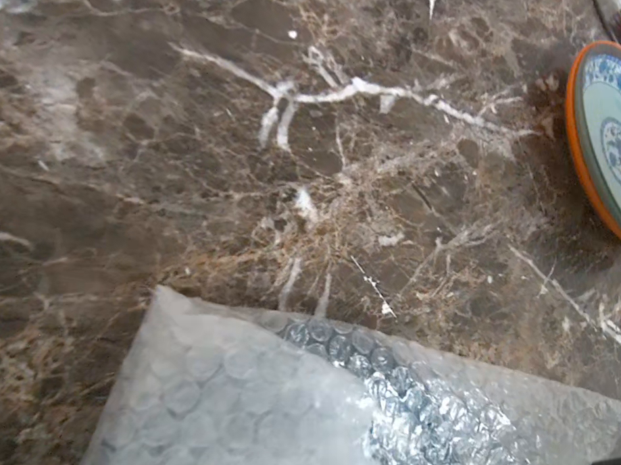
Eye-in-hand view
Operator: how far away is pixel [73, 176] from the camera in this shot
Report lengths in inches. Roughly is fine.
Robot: 7 in
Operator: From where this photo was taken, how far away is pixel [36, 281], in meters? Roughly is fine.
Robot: 0.15 m
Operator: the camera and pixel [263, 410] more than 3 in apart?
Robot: Yes
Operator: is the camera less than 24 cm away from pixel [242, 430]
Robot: Yes
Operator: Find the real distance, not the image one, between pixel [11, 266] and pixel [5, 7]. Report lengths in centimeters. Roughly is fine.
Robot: 8 cm
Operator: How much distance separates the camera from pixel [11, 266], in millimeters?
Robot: 152 mm
